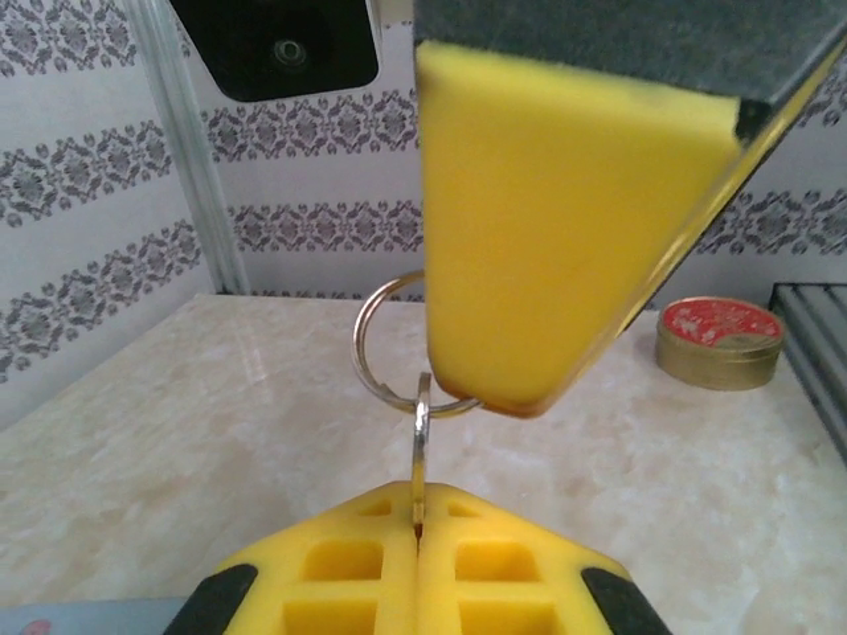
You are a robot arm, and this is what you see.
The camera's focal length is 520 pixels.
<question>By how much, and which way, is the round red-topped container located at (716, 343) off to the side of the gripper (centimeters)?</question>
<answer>25 centimeters to the right or so.</answer>
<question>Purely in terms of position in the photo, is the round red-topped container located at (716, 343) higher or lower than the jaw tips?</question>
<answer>In the photo, the round red-topped container located at (716, 343) appears higher than the jaw tips.</answer>
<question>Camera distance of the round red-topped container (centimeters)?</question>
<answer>I'd say 43 centimeters.</answer>
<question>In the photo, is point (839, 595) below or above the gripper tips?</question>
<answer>Point (839, 595) appears below the gripper tips in the photo.</answer>
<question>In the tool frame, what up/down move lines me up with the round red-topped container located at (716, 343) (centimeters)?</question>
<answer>Go 13 centimeters down.</answer>
